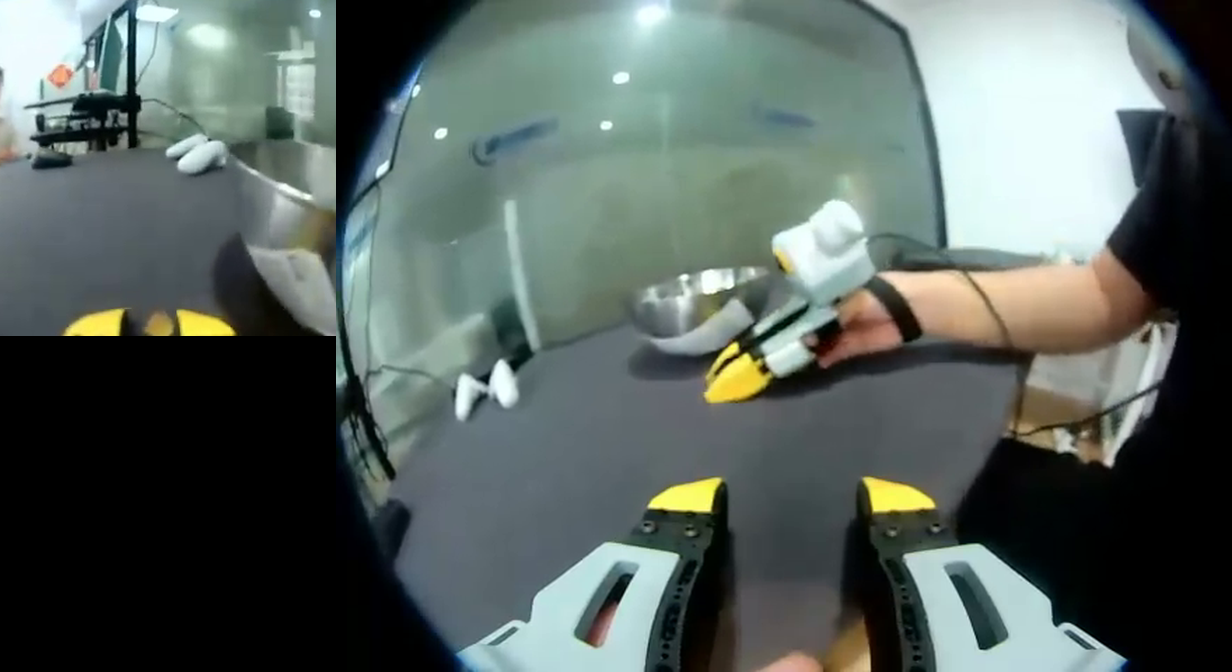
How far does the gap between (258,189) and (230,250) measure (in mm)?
126

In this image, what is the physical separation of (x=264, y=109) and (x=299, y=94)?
133 millimetres

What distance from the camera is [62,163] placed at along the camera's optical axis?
0.478 meters

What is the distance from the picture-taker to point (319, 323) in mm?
60

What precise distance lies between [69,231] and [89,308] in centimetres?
10.5

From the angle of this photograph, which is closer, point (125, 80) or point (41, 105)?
point (41, 105)

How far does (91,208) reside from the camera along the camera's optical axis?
263mm

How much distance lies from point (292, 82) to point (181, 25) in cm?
63.9

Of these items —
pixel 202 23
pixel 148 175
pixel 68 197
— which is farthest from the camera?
pixel 202 23

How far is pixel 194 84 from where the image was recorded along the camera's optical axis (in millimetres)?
933

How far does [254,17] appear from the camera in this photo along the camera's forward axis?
58.3 centimetres

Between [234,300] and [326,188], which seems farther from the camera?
[326,188]

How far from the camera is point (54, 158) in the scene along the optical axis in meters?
0.476

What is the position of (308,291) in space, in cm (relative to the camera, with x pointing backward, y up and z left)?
(-6.2, -3.9, -4.9)

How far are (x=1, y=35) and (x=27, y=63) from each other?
640 millimetres

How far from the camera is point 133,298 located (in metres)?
0.129

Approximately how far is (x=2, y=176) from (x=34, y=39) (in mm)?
3244

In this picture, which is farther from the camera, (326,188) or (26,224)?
(26,224)

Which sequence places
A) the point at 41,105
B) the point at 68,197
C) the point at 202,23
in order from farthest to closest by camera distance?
1. the point at 202,23
2. the point at 41,105
3. the point at 68,197

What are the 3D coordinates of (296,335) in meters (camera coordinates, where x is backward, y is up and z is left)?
(-0.095, -0.091, -0.077)

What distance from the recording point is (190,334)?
0.251 ft

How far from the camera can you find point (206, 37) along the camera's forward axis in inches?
32.00

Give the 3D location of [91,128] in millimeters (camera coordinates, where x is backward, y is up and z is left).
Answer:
(-1650, 298, 548)
